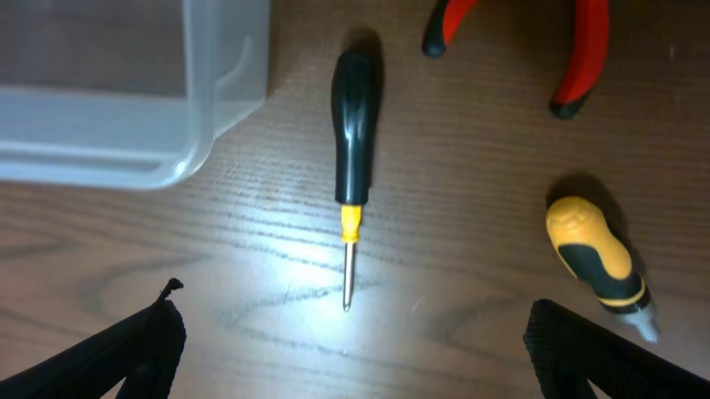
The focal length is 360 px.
More than 5 cm wide: is that true of the stubby yellow-and-black screwdriver @ x=592, y=253? Nope
How much is the distance from the container @ x=134, y=75 to the stubby yellow-and-black screwdriver @ x=592, y=253? Reply in plain English. As the crow flies, the container @ x=134, y=75 to the stubby yellow-and-black screwdriver @ x=592, y=253 is 25.0 cm.
